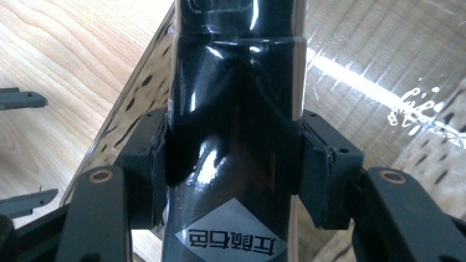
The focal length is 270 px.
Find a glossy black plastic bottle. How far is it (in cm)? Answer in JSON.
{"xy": [234, 103], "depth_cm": 7.3}
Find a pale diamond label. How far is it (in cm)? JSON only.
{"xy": [229, 236], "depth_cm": 7.8}
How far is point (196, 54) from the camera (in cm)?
7.4
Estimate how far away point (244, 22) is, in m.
0.070
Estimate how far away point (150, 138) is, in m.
0.078
